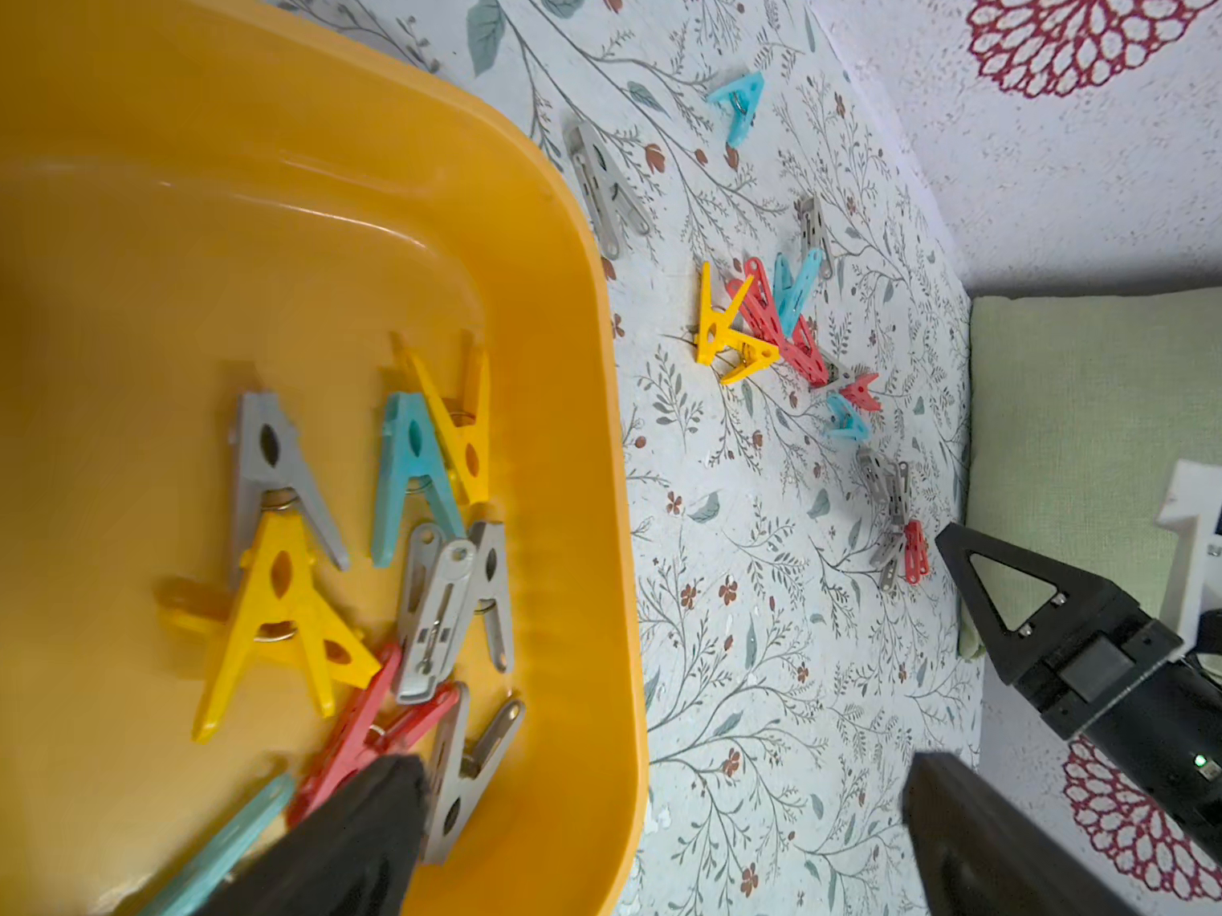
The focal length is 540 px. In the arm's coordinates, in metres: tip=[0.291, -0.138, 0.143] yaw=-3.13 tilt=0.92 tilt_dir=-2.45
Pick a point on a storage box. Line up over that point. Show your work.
Storage box: pixel (197, 251)
Where the gripper would land: (415, 654)
Offset right in the picture ≈ -0.059 m
Offset up in the picture ≈ 0.112 m
Picture right, in the arm's axes = (cos(yaw), sin(yaw)) = (cos(-3.13), sin(-3.13)) = (-1.000, -0.012)
Picture up, in the arm's axes = (-sin(yaw), cos(yaw)) = (0.012, -1.000)
Move = offset right × picture right + offset up × picture up = -0.059 × (-1.000, -0.012) + 0.112 × (0.012, -1.000) = (0.060, -0.111) m
New position = tip + move = (0.291, -0.138) + (0.060, -0.111) = (0.351, -0.249) m
Length of the move = √(0.060² + (-0.111)²) = 0.126 m
Lined up to begin with (within 0.02 m)? 0.126 ≥ 0.02, so no
